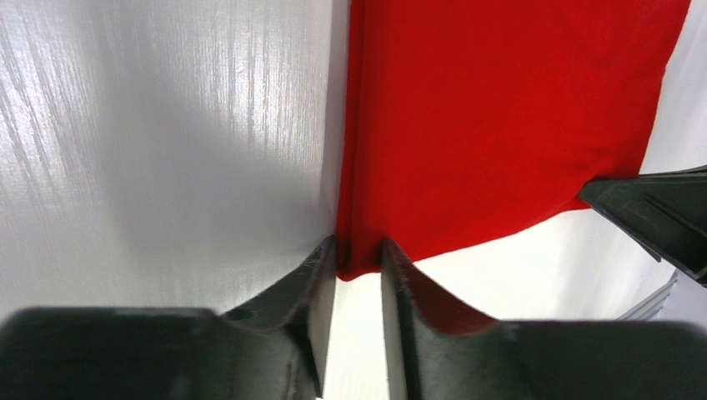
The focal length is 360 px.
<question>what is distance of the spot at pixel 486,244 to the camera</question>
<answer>218 millimeters</answer>
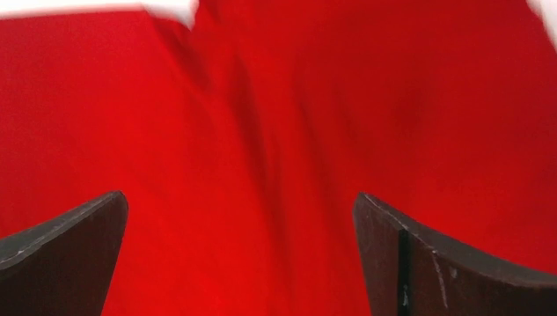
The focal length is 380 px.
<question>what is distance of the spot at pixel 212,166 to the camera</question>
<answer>265 millimeters</answer>
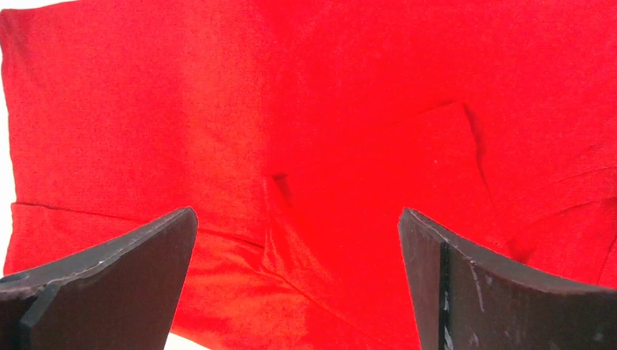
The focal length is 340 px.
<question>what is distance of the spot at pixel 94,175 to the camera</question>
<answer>364 millimeters</answer>
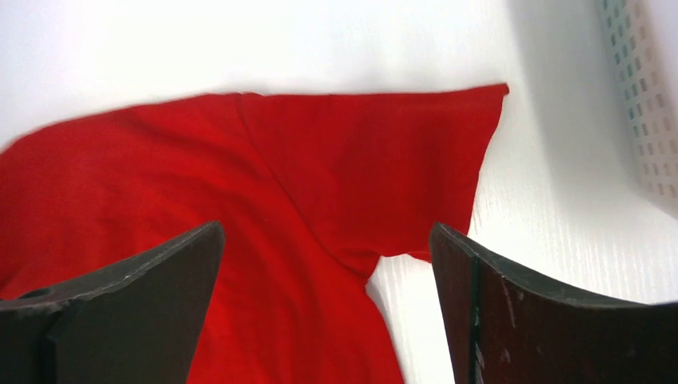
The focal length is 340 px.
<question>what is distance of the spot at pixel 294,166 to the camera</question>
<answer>254 millimeters</answer>
